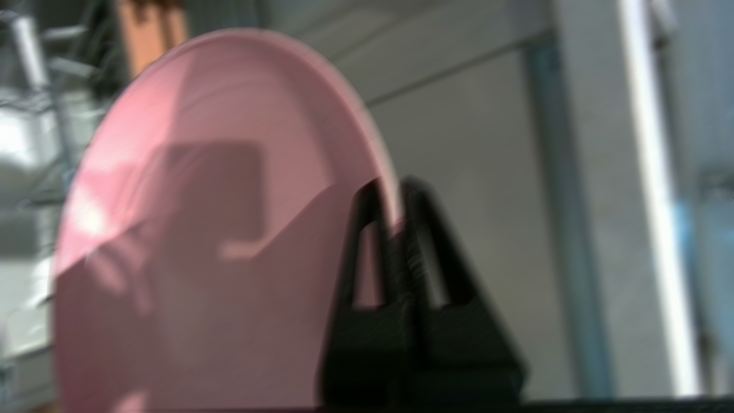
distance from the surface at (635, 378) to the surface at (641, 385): 0.006 m.
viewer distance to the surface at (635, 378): 0.270 m.
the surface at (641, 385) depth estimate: 0.268 m.
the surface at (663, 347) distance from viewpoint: 0.255 m.
